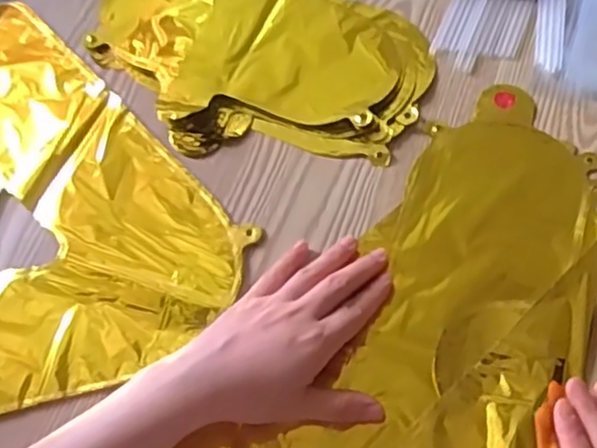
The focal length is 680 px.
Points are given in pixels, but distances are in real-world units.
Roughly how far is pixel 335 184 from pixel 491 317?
14.9 centimetres

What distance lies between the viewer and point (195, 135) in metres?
0.528

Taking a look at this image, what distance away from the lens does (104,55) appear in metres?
0.583

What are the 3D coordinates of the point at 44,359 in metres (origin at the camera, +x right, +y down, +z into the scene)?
(-0.164, 0.090, 0.458)

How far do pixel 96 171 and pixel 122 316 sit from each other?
0.121m

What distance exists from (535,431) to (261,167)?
265 millimetres

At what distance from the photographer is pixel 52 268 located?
490 millimetres

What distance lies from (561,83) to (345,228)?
202 mm

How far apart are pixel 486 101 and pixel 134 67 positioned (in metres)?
0.278

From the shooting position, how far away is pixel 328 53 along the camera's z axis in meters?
0.552

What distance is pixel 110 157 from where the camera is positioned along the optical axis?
0.528 m

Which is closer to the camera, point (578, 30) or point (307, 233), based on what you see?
point (307, 233)

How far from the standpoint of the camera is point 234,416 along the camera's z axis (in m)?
0.390

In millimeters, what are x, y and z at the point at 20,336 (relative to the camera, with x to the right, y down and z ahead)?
(-184, 77, 473)

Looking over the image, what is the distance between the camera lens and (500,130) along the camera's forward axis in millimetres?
496

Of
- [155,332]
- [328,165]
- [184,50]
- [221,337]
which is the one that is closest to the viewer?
[221,337]

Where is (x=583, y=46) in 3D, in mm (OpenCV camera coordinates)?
(221, -136, 523)

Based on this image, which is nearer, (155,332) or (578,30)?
(155,332)

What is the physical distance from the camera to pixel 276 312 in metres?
0.417

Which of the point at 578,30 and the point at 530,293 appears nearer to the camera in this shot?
the point at 530,293

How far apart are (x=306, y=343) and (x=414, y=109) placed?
0.689 feet

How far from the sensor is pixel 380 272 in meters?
0.446

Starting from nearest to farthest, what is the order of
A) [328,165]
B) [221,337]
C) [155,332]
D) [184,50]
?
1. [221,337]
2. [155,332]
3. [328,165]
4. [184,50]
